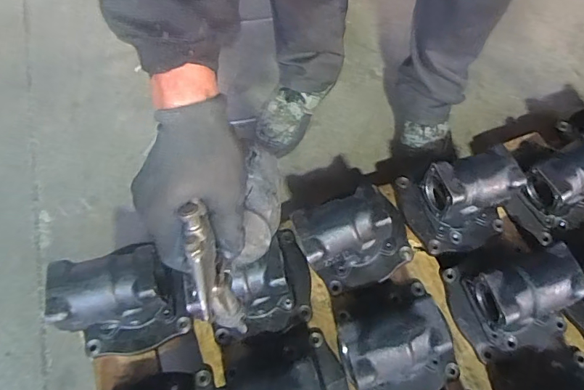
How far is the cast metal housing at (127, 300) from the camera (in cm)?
57.7
